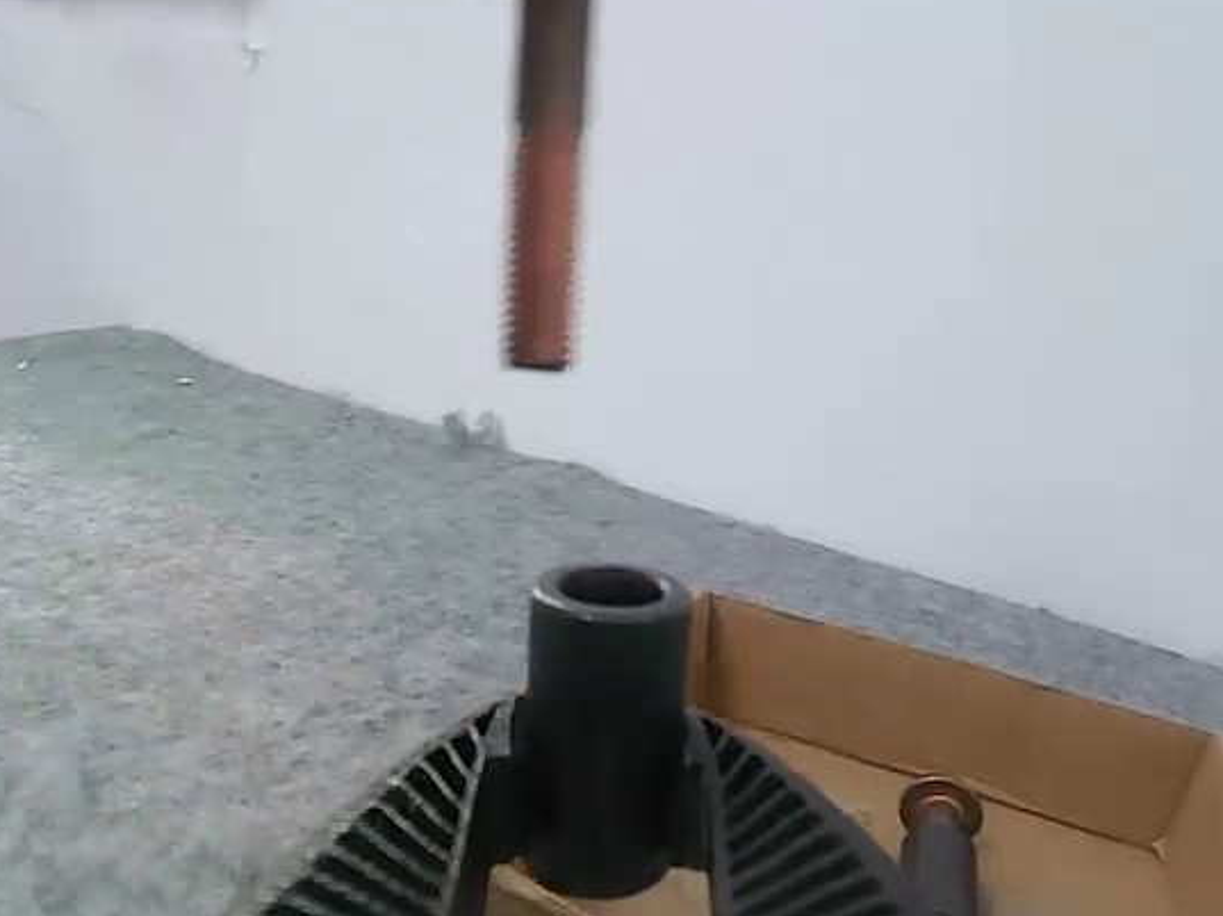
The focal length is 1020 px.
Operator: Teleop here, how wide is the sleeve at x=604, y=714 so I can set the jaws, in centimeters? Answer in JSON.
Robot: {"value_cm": 2.0}
